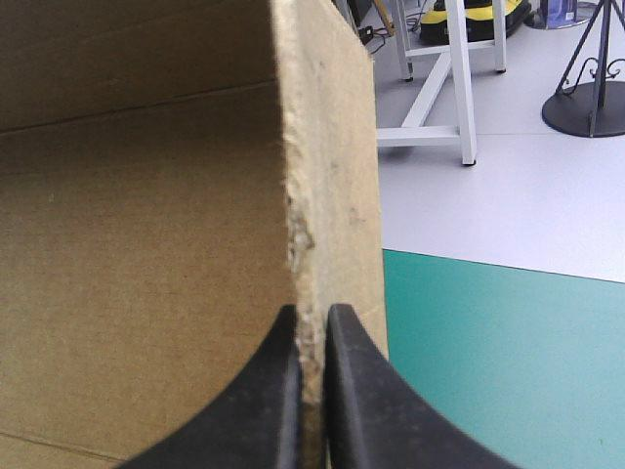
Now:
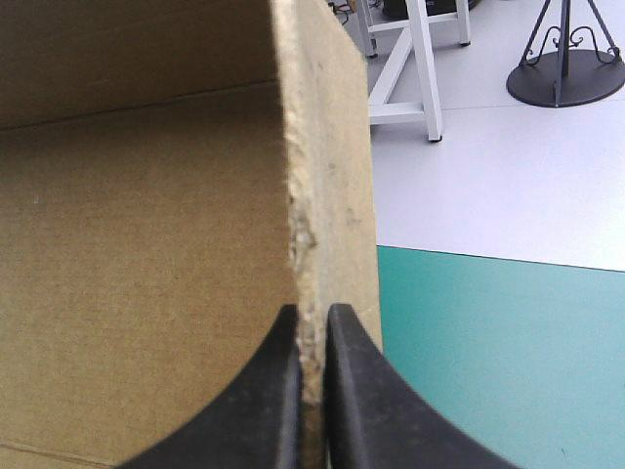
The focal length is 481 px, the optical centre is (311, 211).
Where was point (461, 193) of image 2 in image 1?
[493, 217]
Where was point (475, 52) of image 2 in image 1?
[510, 79]
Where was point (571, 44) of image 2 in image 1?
[608, 75]
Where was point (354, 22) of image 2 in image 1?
[390, 46]
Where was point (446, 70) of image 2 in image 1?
[482, 97]
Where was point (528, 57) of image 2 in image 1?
[564, 86]
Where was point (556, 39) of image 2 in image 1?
[593, 70]
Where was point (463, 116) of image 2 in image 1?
[497, 142]
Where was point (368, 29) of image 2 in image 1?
[405, 54]
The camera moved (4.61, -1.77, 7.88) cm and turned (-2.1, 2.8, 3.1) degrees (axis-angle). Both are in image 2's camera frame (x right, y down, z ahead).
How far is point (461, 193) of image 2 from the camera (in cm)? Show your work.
In image 1: (493, 217)
Lens distortion: small
Corrected for the turn = (493, 217) rotated by (2.1, -2.8, -3.1) degrees = (466, 190)
Parallax in x = 466 - 461 = 5 px, too small to triangulate
Depth by eye ≈ 219.7 cm
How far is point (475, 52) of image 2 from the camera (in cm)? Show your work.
In image 1: (510, 79)
Lens distortion: small
Corrected for the turn = (510, 79) rotated by (2.1, -2.8, -3.1) degrees = (477, 53)
Parallax in x = 477 - 475 = 2 px, too small to triangulate
Depth by eye ≈ 319.3 cm
